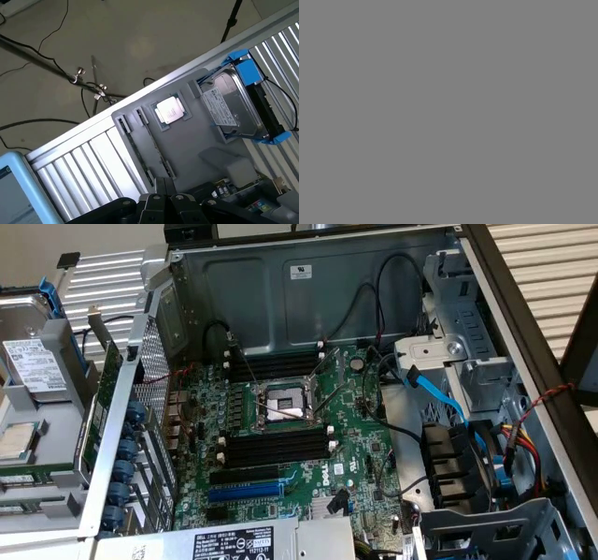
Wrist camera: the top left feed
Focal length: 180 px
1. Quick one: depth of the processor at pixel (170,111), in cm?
34.0 cm.
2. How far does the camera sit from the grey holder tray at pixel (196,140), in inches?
13.8 in.
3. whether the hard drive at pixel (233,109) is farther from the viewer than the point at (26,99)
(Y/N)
N.
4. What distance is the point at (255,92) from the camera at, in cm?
20.7 cm.
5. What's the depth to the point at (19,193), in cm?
31.8 cm.
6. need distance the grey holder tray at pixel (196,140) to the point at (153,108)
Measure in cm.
10.3 cm.
